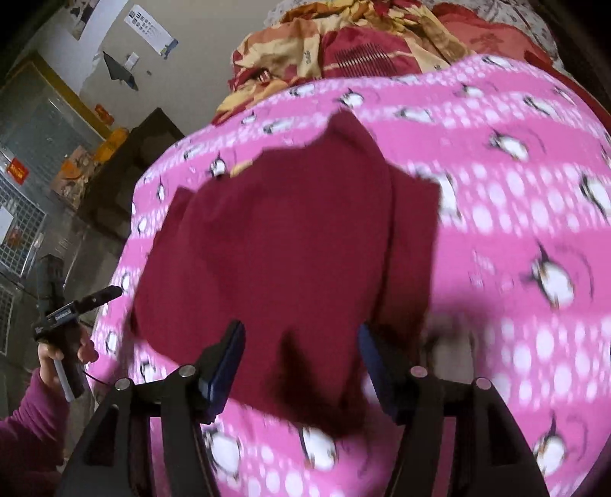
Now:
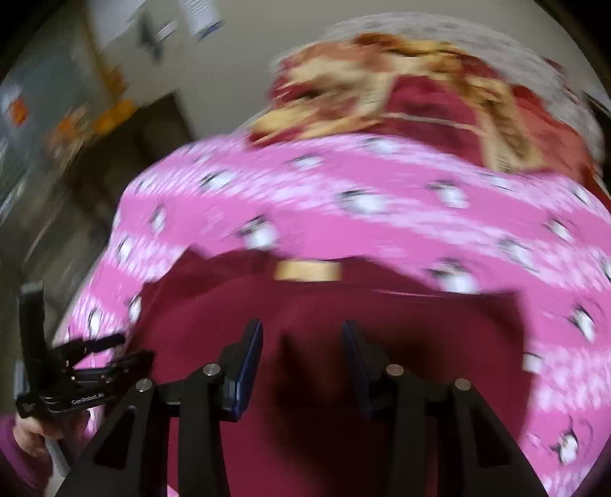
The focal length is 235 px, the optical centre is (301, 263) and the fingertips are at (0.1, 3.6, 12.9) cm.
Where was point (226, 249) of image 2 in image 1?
[201, 183]
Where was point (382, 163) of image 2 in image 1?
[302, 99]
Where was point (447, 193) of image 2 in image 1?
[350, 99]
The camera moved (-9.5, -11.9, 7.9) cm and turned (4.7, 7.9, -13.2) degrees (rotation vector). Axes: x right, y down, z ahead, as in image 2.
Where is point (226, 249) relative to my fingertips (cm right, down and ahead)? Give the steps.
Match in image 1: (201, 183)
Lens distortion: too large to triangulate
Estimated depth ≈ 25.0 cm
Right of the camera ≈ -8.3 cm
Down from the camera ≈ -1.5 cm
From the fingertips = (right, down, depth) - fingertips = (-8.3, -1.5, 25.0) - (0.1, 3.6, 12.9) = (-8.4, -5.1, 12.1) cm
Is that point where the fingertips would close? no
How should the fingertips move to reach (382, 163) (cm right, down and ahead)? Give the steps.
Match in image 1: (302, 99)
Lens distortion: large, but it has little effect on this depth
Corrected for the turn = (302, 99) rotated by (-4.7, -7.9, 13.2) degrees = (304, 127)
Shift in x = 304 - 382 = -78 px
Pixels from centre = 304 - 301 = 3 px
Depth = (focal length × move right - pixels from centre × move ahead) / shift = (235 × (-9.5) - 3 × 7.9) / (-78) = (-2232.5 - 23.7) / (-78) = -2256.2 / (-78) = 28.9 cm
Right of the camera ≈ 11.2 cm
Down from the camera ≈ -13.7 cm
From the fingertips = (right, down, depth) - fingertips = (11.2, -13.7, 28.9) - (0.1, 3.6, 12.9) = (11.1, -17.3, 16.0) cm
Is that point where the fingertips would close? no
